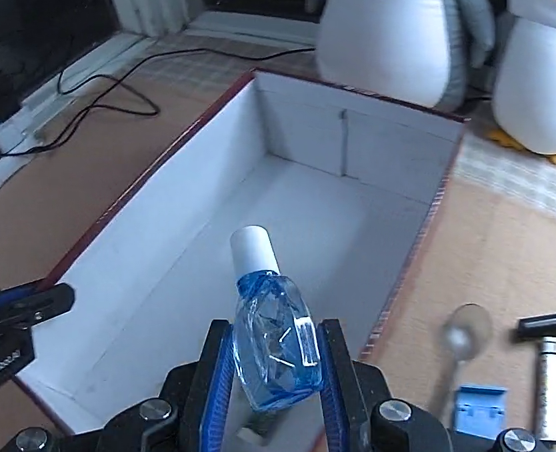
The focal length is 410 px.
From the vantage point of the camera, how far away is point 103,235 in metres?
0.258

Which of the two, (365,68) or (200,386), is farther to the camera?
(365,68)

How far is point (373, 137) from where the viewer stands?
33.9 cm

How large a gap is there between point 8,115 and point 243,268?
50.8 cm

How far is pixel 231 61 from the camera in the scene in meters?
0.566

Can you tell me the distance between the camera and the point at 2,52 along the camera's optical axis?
0.474 meters

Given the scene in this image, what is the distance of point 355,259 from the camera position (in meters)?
0.333

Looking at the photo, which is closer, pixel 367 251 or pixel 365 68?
pixel 367 251

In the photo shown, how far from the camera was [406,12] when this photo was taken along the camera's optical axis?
1.139 ft

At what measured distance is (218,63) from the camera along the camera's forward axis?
0.568 meters

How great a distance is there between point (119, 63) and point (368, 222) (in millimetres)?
507

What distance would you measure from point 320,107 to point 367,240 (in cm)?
12.0

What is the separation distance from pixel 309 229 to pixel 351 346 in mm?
112

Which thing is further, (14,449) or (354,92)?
(354,92)

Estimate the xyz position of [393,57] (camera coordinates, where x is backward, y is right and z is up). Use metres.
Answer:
(-0.378, 0.116, 0.170)

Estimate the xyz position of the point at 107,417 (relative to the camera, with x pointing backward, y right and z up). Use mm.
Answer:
(-266, -127, -143)

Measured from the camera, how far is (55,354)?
0.249 metres

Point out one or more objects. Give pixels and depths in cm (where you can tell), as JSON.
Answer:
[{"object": "lighter", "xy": [553, 383], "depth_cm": 23.5}, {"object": "blue clip", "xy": [479, 409], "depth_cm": 24.1}, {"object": "spoon", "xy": [463, 349], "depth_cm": 27.0}, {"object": "black stick", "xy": [547, 326], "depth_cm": 25.9}, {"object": "white cap", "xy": [253, 251]}]
